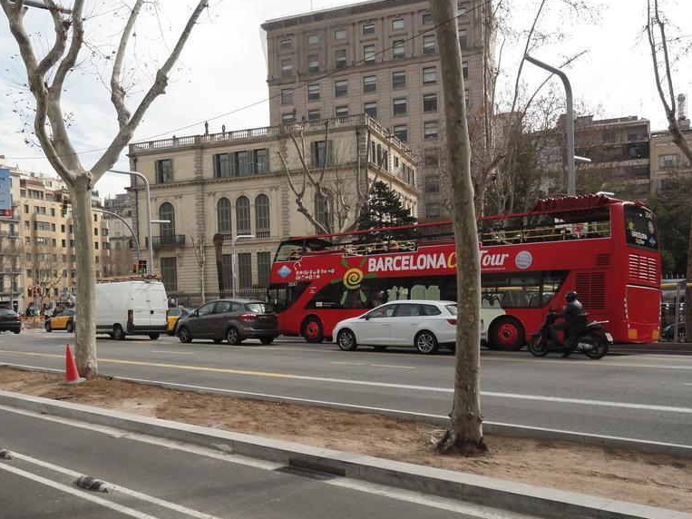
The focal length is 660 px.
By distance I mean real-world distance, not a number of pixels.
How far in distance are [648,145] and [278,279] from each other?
185 feet

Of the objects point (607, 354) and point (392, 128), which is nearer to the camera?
point (607, 354)

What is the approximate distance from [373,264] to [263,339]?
15.9ft

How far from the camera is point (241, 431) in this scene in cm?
781

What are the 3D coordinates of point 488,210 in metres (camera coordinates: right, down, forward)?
(9.42, -3.23, 44.38)

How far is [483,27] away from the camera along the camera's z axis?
23422 mm

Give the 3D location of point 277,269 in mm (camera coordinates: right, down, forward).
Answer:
(-2591, 391, 24634)

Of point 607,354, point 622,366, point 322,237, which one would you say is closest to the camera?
point 622,366

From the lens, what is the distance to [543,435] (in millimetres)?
7261

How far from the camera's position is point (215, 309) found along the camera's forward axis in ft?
76.6

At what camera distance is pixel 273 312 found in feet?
75.4

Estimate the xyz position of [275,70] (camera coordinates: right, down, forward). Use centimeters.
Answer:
(-794, -2118, 7332)

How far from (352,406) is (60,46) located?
8.05 m

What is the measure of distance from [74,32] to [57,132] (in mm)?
1895

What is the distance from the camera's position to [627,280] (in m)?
17.0

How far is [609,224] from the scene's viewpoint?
17269 millimetres

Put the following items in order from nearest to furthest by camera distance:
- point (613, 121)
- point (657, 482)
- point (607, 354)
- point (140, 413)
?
point (657, 482) → point (140, 413) → point (607, 354) → point (613, 121)

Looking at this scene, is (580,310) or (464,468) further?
(580,310)

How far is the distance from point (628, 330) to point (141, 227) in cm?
5929

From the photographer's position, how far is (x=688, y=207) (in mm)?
42932

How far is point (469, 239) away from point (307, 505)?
2949 mm

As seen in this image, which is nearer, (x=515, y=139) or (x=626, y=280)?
(x=626, y=280)

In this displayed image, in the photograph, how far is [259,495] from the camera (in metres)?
5.58
